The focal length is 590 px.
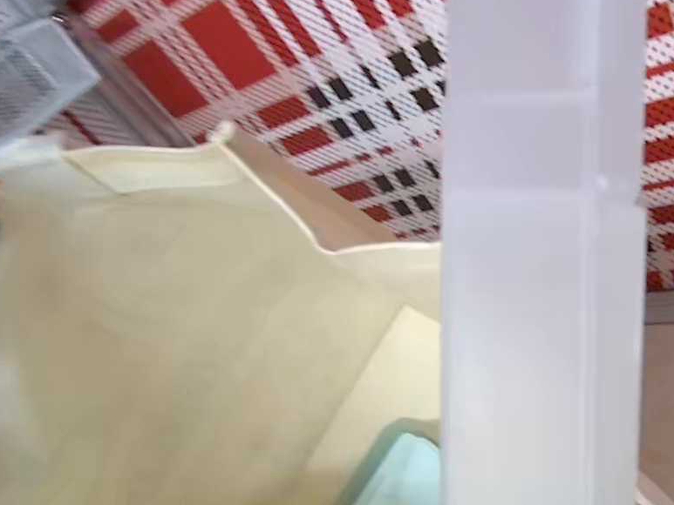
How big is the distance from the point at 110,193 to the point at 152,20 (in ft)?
1.213

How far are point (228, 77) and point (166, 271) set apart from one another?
338 millimetres

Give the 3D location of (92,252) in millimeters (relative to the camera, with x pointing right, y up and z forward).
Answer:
(-114, -4, 351)

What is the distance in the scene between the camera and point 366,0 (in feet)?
1.694

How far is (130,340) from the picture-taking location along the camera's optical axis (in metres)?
0.373

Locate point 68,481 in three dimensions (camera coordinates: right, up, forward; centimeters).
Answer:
(-13.3, -11.5, 35.2)

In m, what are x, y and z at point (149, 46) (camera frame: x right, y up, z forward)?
(-0.163, 0.177, 0.688)

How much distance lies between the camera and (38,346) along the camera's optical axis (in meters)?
0.342

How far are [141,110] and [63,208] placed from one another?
0.437 meters

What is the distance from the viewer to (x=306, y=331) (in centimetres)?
44.7

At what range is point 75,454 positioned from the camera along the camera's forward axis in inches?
14.01

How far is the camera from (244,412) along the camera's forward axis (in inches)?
17.06

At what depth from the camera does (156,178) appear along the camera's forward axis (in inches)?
12.86

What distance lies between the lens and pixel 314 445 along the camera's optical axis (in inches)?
19.00

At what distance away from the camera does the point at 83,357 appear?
0.358m
